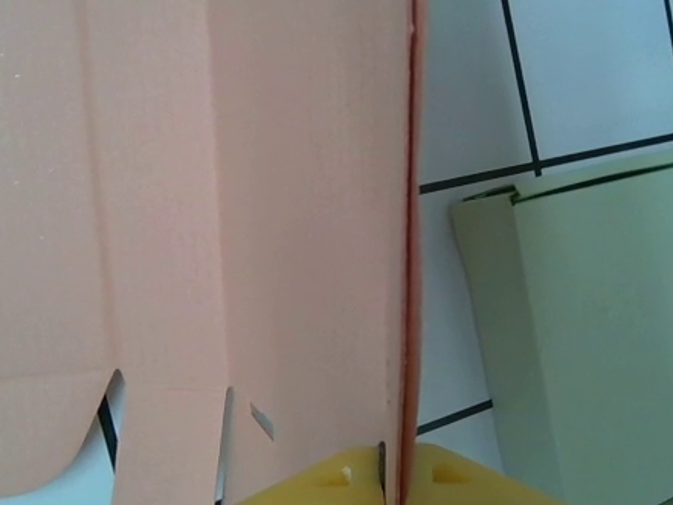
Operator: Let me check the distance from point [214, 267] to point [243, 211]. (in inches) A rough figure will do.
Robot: 1
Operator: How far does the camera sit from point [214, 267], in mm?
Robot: 208
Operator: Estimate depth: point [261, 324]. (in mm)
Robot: 178
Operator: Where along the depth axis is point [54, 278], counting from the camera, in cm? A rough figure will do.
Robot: 20
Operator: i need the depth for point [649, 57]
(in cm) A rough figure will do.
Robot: 30
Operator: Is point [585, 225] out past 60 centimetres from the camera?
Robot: No.
